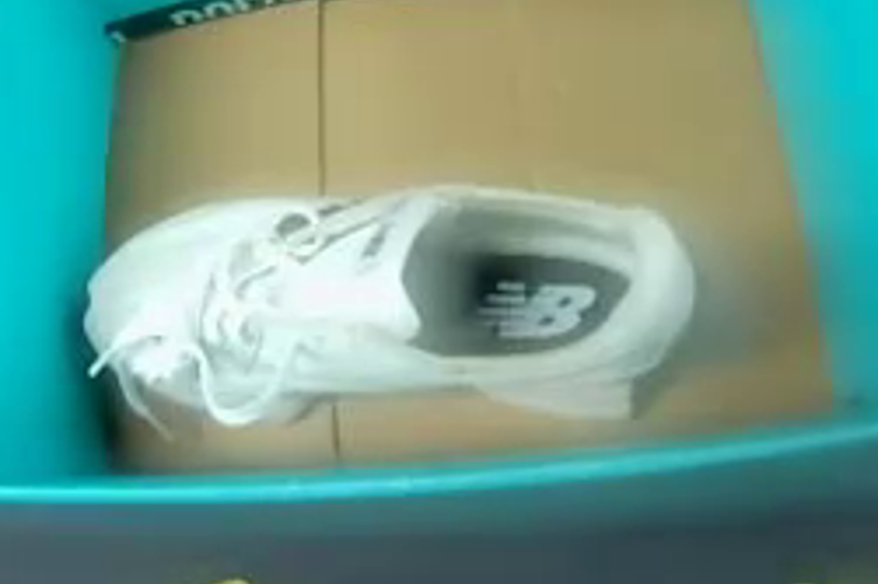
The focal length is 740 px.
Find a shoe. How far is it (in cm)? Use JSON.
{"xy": [246, 312], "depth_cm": 27.9}
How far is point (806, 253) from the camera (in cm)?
37.2
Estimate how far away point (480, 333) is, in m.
0.294
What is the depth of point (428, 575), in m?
0.355
